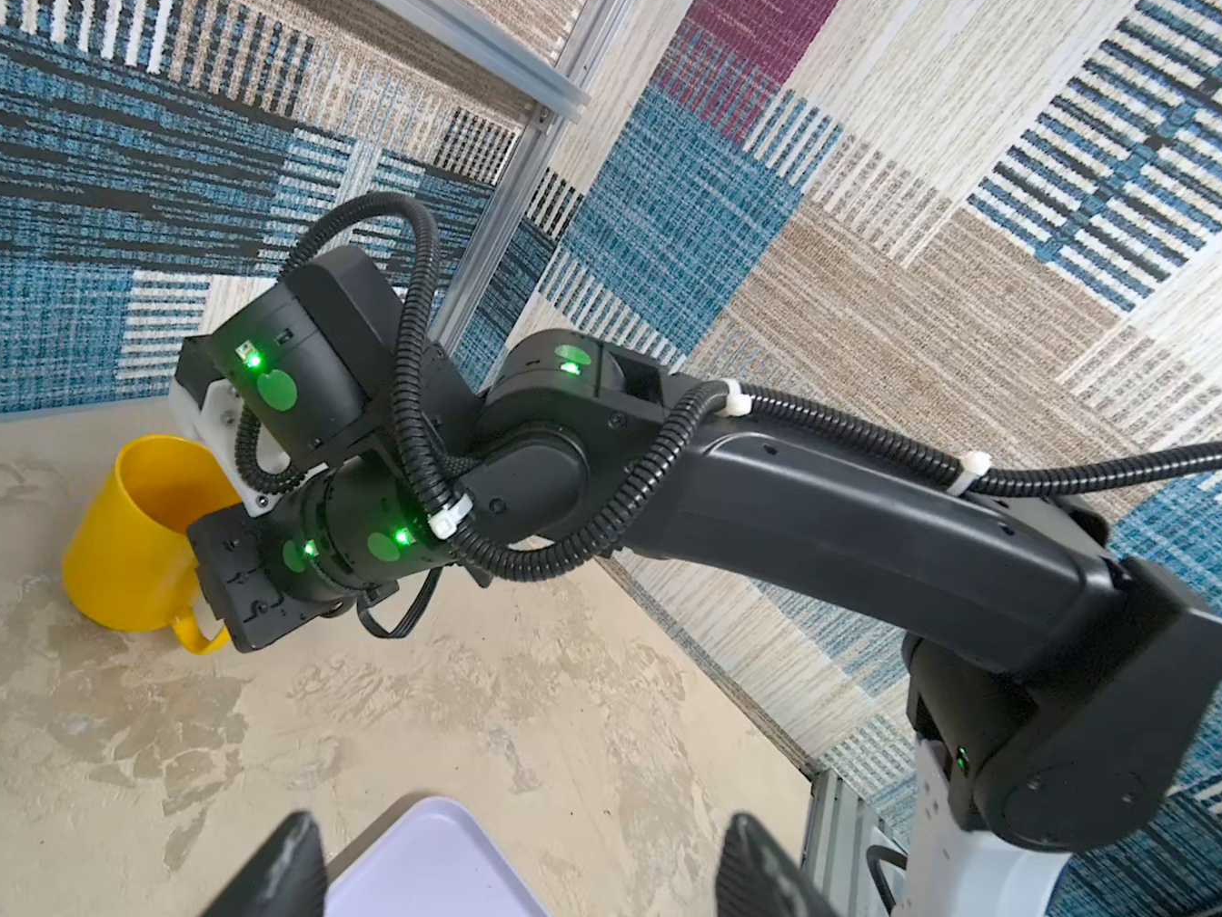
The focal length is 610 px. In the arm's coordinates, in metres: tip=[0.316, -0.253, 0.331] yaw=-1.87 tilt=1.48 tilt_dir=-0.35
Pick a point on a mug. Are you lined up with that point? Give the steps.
Mug: pixel (128, 556)
Spot straight below the gripper: below the image
Gap right in the image ≈ -0.144 m
Gap up in the image ≈ 0.226 m
Image right, in the arm's axes = (cos(yaw), sin(yaw)) = (cos(-1.87), sin(-1.87)) = (-0.295, -0.956)
Image up, in the arm's axes = (-sin(yaw), cos(yaw)) = (0.956, -0.295)
Move = gap right × image right + gap up × image up = -0.144 × (-0.295, -0.956) + 0.226 × (0.956, -0.295) = (0.259, 0.071) m
New position = tip + move = (0.316, -0.253) + (0.259, 0.071) = (0.575, -0.182) m
Length of the move = √(0.259² + 0.071²) = 0.269 m
Lined up (within 0.02 m)? 0.269 ≥ 0.02, so no
